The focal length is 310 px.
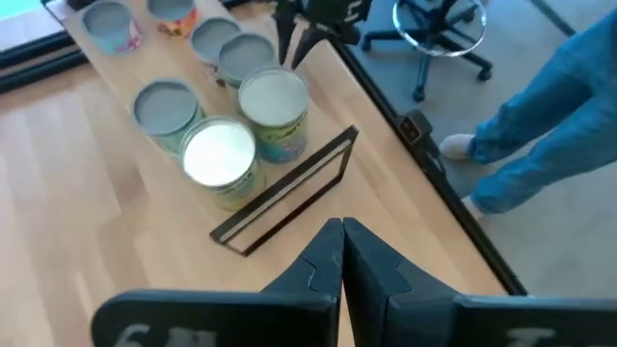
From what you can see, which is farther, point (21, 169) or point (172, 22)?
point (21, 169)

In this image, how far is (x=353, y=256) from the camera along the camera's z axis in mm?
82

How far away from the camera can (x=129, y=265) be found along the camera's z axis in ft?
1.56

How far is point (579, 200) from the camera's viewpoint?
1430 millimetres

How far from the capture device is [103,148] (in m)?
0.54

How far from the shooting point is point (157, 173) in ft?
1.73

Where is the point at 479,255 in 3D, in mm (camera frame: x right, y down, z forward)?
(272, 128, 501)

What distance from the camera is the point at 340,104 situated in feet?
1.93

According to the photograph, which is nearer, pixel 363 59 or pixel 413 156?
pixel 413 156

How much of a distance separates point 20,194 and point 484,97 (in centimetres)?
177.0

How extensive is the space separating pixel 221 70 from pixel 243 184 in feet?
0.42

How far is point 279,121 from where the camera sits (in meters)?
0.29

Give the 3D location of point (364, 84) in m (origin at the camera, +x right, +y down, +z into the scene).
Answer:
(0.104, -0.180, 0.604)

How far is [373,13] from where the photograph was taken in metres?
1.71

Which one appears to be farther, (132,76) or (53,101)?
(53,101)

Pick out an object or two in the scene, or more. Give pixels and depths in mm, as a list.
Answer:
- office chair (439, 28): 1540 mm

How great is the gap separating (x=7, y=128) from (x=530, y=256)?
1.73m

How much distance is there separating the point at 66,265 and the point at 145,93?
1.108 feet
